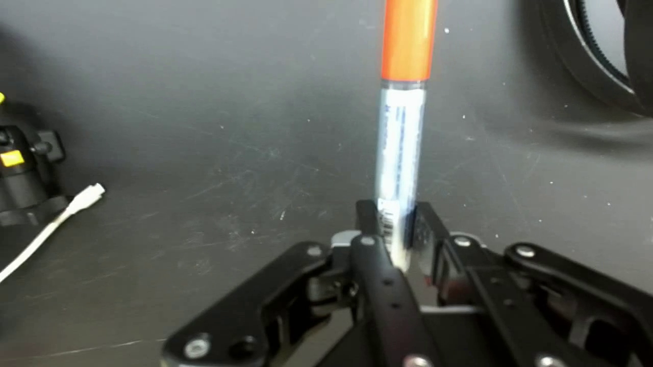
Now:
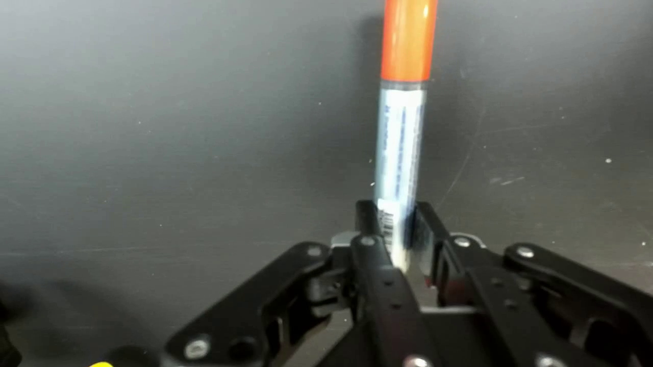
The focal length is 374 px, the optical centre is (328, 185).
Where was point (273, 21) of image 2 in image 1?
out of view
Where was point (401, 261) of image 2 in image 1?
moved
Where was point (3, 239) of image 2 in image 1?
out of view
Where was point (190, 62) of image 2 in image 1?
out of view
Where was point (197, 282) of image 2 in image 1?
[102, 52]
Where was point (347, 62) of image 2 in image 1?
out of view
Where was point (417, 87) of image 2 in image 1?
moved
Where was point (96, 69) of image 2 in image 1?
out of view
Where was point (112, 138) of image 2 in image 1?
out of view
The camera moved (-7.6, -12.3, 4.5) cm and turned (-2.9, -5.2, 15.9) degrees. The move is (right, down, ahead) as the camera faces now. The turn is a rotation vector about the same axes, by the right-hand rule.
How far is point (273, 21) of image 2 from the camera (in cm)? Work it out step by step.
Match in image 1: out of view, so can't triangulate
Depth ≈ 16.8 cm
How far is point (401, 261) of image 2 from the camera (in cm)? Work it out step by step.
Match in image 1: it moved, so can't triangulate
Depth ≈ 16.7 cm
